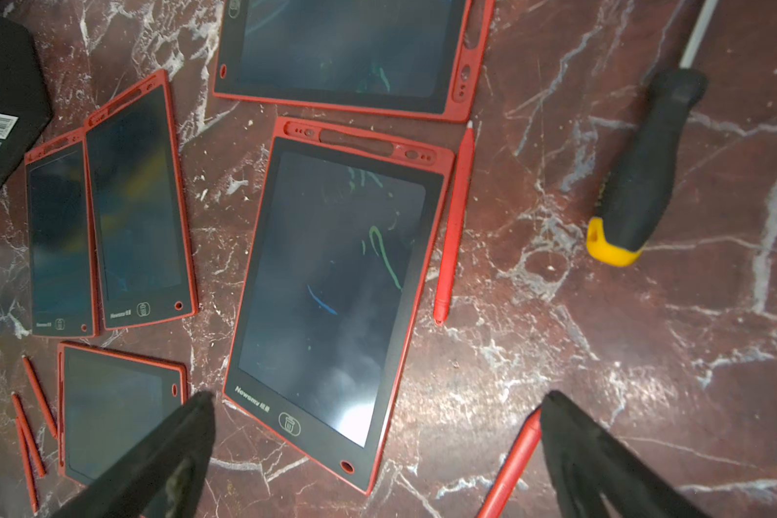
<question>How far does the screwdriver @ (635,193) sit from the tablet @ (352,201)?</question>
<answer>15.7 centimeters</answer>
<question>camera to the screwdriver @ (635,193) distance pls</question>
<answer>14.7 centimeters</answer>
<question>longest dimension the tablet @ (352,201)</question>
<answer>22.5 centimeters</answer>
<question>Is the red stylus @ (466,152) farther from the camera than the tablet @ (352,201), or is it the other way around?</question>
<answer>the tablet</answer>
